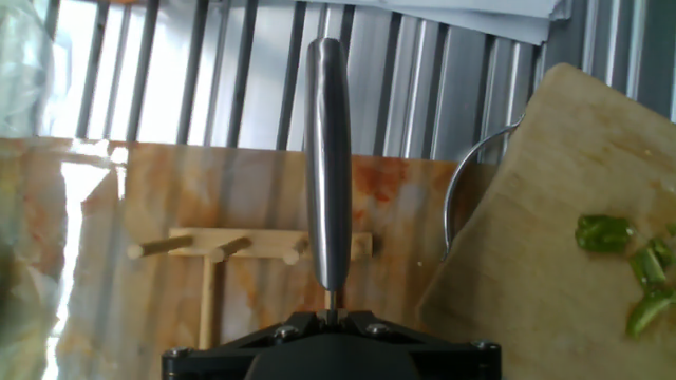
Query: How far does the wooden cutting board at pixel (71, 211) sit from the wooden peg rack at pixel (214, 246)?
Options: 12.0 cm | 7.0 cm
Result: 12.0 cm
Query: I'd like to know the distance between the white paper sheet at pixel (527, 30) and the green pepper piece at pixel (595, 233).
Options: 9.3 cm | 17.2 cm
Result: 17.2 cm
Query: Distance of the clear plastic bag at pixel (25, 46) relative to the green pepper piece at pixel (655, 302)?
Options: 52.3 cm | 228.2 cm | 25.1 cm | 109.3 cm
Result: 52.3 cm
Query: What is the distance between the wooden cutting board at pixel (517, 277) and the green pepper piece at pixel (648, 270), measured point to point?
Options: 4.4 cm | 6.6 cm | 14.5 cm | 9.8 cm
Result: 9.8 cm
